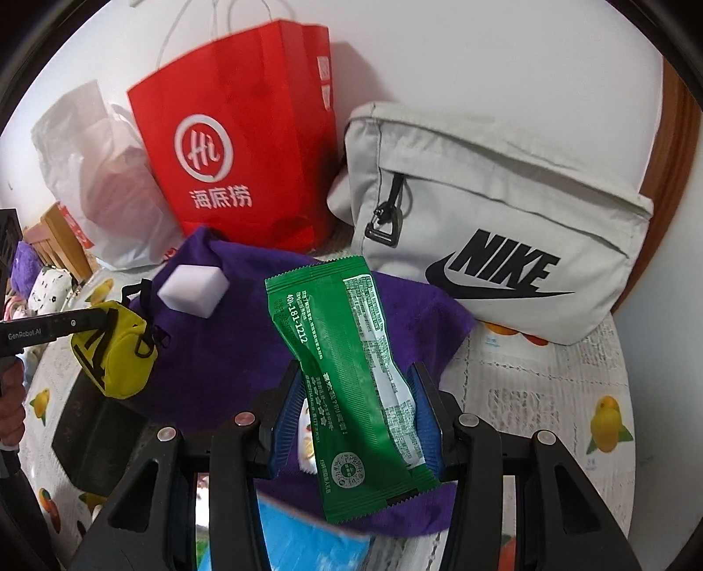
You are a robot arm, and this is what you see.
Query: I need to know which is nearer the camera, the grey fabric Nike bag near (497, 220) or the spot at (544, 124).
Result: The grey fabric Nike bag near (497, 220).
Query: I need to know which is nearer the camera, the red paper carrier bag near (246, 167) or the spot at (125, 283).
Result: The red paper carrier bag near (246, 167).
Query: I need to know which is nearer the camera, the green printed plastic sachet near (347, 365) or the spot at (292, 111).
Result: The green printed plastic sachet near (347, 365).
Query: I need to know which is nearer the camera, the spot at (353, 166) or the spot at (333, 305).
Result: The spot at (333, 305).
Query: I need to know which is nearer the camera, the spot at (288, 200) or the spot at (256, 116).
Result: The spot at (256, 116).
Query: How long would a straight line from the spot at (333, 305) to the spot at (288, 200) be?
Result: 7.4 inches.
